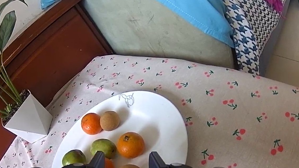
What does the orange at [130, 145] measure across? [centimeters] It measures about 3.2 cm.
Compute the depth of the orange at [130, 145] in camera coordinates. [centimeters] I'd estimate 21.4 cm.
